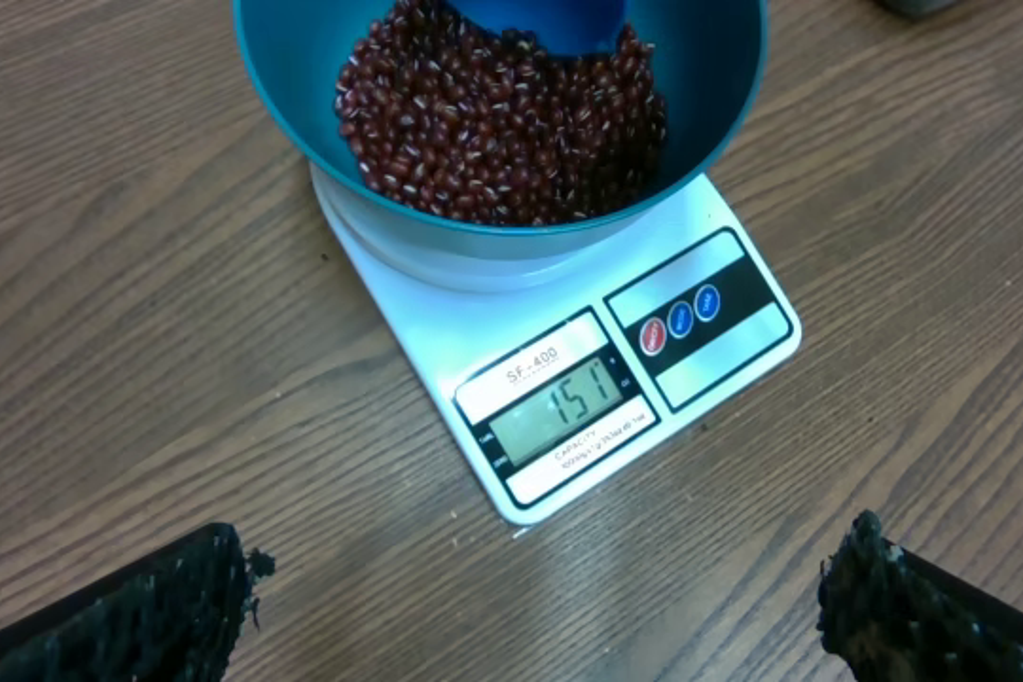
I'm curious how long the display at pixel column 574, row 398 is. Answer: 2.0 in
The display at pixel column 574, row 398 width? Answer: 0.8 in
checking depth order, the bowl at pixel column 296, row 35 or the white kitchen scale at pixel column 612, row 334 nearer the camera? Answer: the bowl
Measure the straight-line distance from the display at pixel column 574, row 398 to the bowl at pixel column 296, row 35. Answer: 6.5 in
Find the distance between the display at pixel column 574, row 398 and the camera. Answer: 9.7 in
